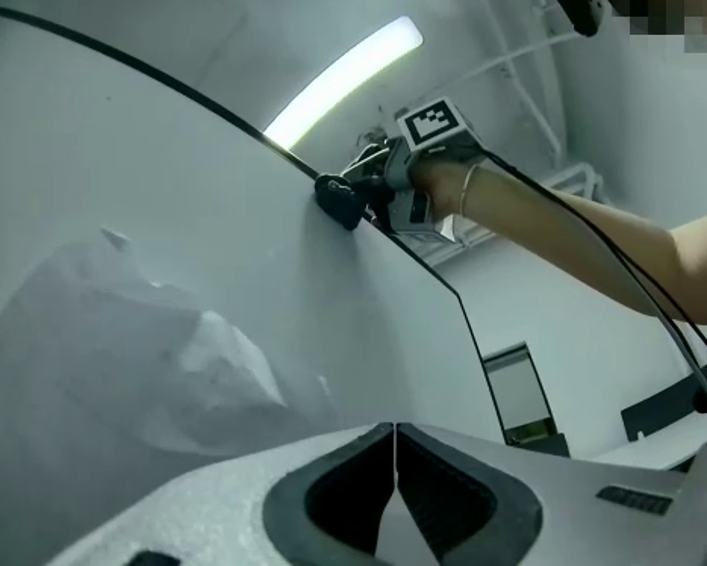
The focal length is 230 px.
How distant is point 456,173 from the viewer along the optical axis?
0.227 meters

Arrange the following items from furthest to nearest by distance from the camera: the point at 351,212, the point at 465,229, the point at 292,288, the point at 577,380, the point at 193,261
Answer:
the point at 465,229, the point at 577,380, the point at 351,212, the point at 292,288, the point at 193,261

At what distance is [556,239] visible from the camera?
0.591ft

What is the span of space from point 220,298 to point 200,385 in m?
0.058

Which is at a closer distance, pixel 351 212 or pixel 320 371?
pixel 320 371

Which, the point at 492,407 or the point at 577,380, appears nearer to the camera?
the point at 492,407

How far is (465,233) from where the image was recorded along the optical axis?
1.957 metres

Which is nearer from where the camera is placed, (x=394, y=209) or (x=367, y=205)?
(x=394, y=209)

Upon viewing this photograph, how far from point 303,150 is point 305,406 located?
2259 mm

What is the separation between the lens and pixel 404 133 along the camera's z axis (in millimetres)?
238

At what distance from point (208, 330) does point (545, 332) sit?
2.139 meters

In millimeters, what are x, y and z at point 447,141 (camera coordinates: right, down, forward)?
(93, -153, 213)

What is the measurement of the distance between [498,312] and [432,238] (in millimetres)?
1970

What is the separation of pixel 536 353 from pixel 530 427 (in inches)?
25.22

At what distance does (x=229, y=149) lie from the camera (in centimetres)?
22.5

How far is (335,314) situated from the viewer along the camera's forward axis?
220mm

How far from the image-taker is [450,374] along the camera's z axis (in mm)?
358

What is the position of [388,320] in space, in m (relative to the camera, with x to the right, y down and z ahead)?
(0.045, 0.048, 0.292)

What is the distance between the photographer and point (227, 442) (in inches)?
3.89

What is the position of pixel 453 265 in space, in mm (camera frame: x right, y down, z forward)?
(1057, -206, 2295)

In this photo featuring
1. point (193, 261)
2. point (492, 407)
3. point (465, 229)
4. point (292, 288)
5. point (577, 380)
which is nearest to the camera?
point (193, 261)

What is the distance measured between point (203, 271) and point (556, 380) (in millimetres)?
2110

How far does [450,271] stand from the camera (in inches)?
90.34
